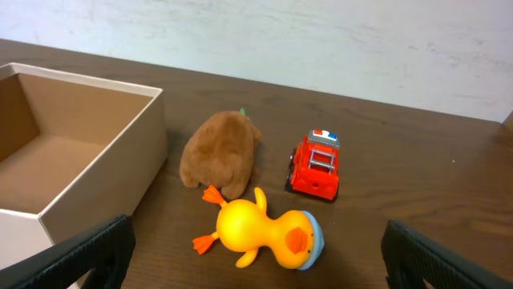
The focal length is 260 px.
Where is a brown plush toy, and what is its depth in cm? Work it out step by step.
Position in the image: (216, 163)
Opposite edges: (211, 184), (231, 111)
Apparent size = sqrt((231 - 211)^2 + (184 - 111)^2) = 76 px
Real size: about 8.7 cm
Distance = focal length * real size / apparent size = 260 * 8.7 / 76 = 29.8 cm
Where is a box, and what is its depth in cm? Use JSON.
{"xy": [84, 147], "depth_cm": 35.1}
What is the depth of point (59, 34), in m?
0.59
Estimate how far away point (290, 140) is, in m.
0.43
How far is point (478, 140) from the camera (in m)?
0.52
